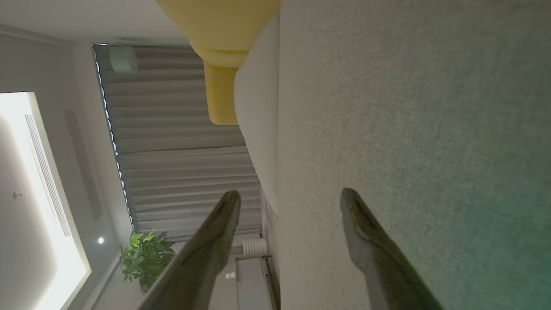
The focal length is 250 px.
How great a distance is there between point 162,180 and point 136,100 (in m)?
1.158

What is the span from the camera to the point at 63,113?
9.788ft

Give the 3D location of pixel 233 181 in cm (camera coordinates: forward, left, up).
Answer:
(393.6, 66.2, -42.6)

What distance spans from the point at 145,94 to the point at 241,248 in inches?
98.23

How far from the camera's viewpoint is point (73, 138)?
3125 millimetres

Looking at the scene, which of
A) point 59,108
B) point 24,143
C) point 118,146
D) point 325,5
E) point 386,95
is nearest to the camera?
point 386,95

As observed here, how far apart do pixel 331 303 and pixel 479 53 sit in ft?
0.657

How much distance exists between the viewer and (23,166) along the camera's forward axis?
240.8 centimetres

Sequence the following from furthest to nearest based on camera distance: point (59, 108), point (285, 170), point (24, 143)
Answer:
point (59, 108) → point (24, 143) → point (285, 170)

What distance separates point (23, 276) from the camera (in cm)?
217.6

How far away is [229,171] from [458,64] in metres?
3.889

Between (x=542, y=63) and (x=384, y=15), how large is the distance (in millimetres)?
77

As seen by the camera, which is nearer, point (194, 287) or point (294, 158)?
point (194, 287)

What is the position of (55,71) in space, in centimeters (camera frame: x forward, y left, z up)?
(290.0, 249.0, 94.0)

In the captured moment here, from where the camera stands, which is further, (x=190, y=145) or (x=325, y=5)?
(x=190, y=145)

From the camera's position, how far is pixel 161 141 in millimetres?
3640

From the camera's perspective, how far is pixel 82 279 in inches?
115.74

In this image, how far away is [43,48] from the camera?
8.943ft

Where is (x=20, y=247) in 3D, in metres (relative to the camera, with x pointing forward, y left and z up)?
(2.222, 2.373, -0.851)

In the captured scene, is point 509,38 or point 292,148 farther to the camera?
point 292,148

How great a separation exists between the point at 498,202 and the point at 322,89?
0.143 metres

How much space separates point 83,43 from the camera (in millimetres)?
3187

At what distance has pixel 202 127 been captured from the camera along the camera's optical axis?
367.6 cm
